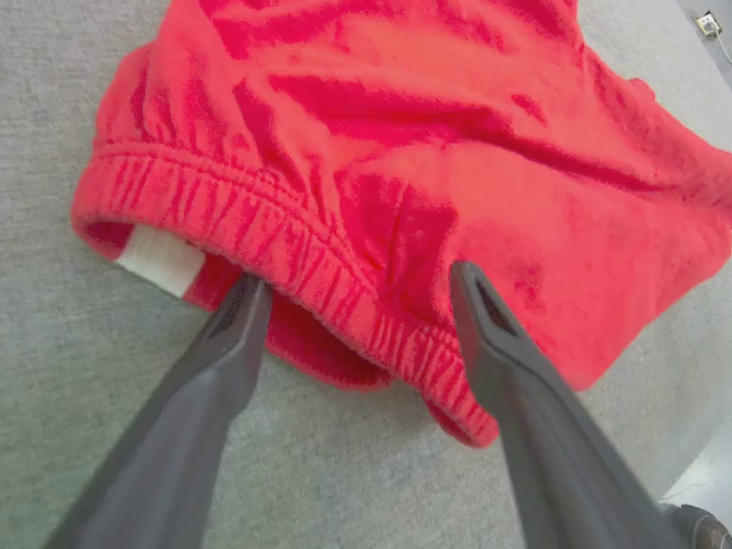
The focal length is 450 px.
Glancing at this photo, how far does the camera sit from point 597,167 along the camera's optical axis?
223 millimetres

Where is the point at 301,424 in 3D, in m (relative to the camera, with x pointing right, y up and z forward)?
(-0.019, -0.044, 0.135)

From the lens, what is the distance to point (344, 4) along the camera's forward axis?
0.524 ft

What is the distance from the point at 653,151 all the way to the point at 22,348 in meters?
0.29

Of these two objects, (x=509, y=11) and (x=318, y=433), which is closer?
(x=318, y=433)

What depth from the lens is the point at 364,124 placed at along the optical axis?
6.40 inches

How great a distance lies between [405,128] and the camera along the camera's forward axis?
0.561ft

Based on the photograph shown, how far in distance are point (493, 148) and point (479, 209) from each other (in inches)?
1.53

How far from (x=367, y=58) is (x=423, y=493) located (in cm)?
15.2

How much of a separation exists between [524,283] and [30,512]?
160 mm

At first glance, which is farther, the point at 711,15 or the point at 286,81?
the point at 711,15

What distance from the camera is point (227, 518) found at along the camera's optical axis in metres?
0.12

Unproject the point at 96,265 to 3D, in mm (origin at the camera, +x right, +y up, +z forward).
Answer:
(-70, 2, 115)

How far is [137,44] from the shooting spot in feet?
0.44

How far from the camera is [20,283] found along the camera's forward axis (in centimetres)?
10.5

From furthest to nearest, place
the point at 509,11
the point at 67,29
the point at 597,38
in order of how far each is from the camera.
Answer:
the point at 597,38 → the point at 509,11 → the point at 67,29

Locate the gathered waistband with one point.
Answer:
(272, 234)

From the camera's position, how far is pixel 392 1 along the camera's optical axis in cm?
17.2
